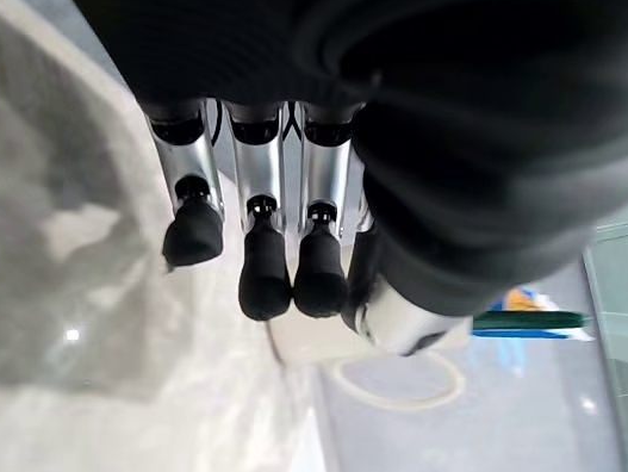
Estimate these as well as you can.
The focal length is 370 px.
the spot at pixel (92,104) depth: 0.123 m.
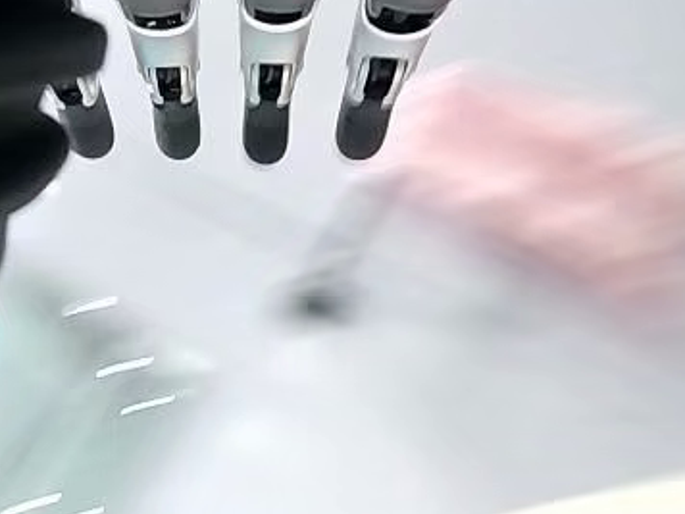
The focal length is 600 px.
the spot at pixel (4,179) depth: 0.060 m.
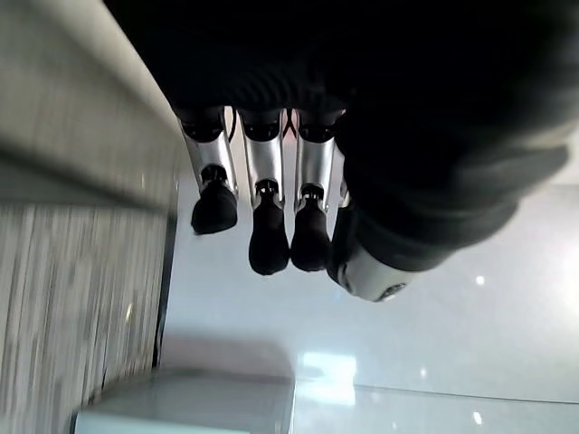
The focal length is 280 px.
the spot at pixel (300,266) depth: 0.143 m.
